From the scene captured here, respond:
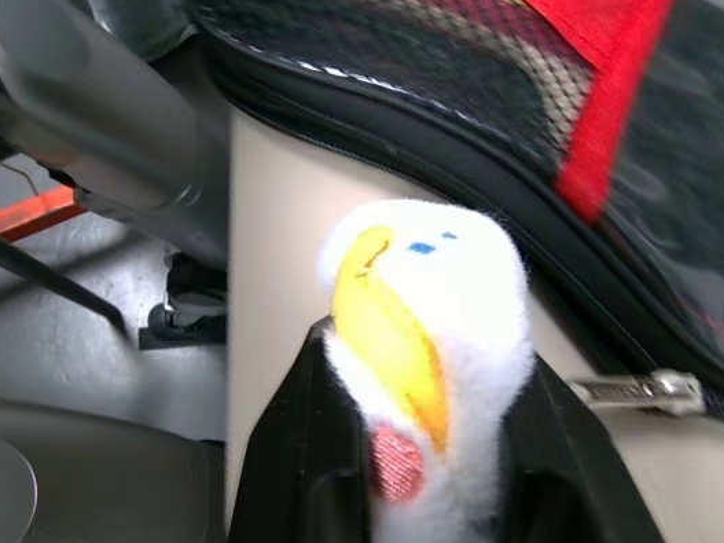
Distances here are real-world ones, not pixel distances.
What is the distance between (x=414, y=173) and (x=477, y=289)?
5.9cm

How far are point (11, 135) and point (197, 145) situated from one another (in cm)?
12.3

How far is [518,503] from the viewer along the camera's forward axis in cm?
6.1

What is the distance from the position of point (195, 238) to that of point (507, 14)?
1.226 feet

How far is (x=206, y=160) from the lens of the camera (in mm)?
396

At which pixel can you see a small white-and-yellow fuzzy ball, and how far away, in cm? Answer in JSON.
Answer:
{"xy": [419, 341], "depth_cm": 6.4}

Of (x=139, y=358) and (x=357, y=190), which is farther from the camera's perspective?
(x=139, y=358)

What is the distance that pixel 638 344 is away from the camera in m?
0.109

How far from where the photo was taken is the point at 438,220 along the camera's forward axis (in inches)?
2.99

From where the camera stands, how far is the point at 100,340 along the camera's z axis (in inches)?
34.58

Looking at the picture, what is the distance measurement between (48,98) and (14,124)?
2.3 centimetres

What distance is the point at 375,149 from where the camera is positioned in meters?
0.124

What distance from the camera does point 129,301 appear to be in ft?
2.879

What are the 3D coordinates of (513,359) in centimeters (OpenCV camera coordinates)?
(1.9, 1.1, 6.8)

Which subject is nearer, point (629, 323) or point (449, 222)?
point (449, 222)

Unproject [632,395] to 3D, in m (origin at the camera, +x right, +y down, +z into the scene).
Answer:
(0.050, 0.023, 0.100)

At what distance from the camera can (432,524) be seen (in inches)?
2.50

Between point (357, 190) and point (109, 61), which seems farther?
point (109, 61)
